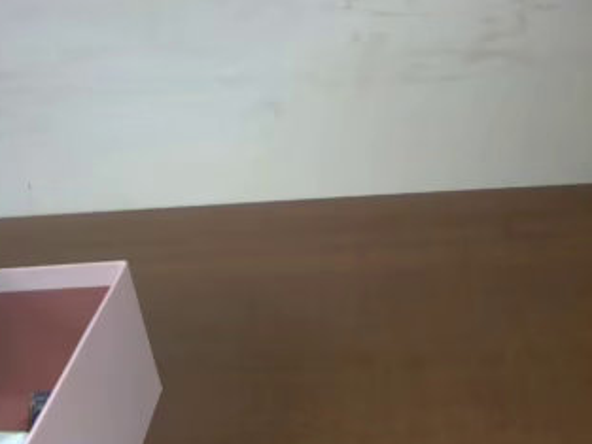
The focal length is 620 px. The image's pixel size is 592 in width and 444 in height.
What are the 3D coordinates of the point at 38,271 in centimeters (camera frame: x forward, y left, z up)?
(34.9, 14.3, -2.8)

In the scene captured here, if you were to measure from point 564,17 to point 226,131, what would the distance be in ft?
1.087

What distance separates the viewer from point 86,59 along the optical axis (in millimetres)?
599

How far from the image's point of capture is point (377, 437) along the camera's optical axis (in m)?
0.330

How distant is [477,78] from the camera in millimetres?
577

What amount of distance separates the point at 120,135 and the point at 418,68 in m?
0.301

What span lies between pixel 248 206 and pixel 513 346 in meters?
0.328

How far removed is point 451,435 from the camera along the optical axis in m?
0.325

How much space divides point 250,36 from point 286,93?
2.39 inches

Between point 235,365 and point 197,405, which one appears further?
point 235,365

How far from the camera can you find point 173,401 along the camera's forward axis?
1.238ft

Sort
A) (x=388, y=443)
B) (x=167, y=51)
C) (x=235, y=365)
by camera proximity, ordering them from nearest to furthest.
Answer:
(x=388, y=443), (x=235, y=365), (x=167, y=51)

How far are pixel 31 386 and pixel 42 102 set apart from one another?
1.079ft

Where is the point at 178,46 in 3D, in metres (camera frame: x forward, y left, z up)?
(0.586, 0.107, 0.162)

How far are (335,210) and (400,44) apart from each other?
168 millimetres

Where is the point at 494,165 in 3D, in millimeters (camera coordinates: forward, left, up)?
(613, -201, 57)

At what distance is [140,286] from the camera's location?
0.512 m

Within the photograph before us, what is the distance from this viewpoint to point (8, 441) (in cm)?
31.5

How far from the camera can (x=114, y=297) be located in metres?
0.319

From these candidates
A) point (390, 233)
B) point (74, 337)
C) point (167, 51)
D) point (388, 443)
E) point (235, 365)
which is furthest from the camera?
point (167, 51)

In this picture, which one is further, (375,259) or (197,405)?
(375,259)

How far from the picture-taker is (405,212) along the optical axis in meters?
0.592

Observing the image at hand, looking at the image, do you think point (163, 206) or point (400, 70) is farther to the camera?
point (163, 206)
